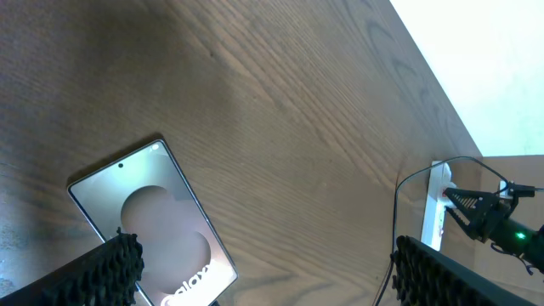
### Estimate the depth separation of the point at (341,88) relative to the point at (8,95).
24.6 centimeters

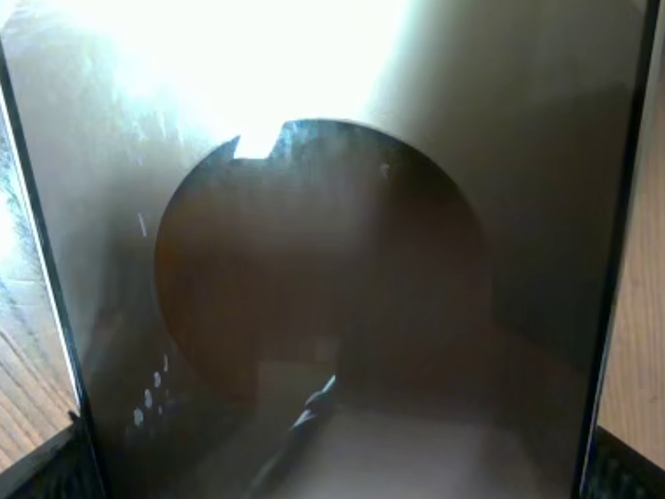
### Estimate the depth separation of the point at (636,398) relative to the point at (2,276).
7.6 centimeters

